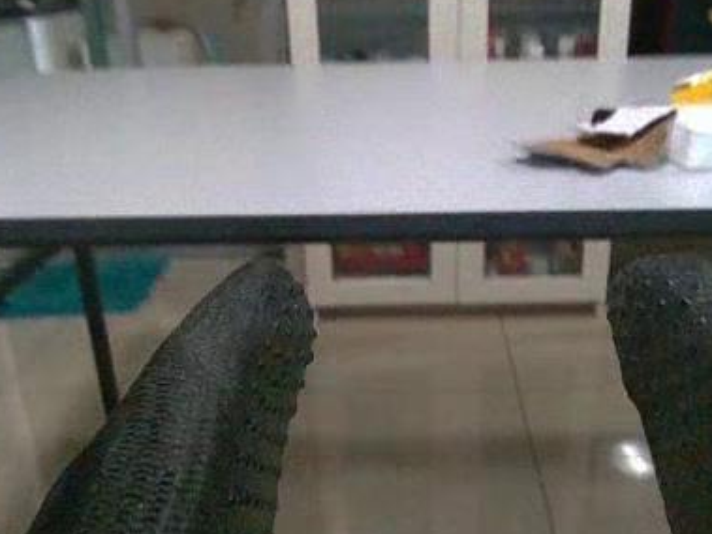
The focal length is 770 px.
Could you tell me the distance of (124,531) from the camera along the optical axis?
0.060m

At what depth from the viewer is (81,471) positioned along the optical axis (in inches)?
2.58

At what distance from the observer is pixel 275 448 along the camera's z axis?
87 millimetres

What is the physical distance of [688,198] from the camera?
1.628ft

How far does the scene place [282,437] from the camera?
9.0 cm

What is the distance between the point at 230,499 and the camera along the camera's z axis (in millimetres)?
70

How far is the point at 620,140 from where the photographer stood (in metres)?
0.596

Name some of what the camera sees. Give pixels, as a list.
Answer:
- white glass-door cabinet (453,8)

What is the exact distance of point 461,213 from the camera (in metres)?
0.498

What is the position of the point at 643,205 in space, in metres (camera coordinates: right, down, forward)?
(0.189, -0.040, 0.491)
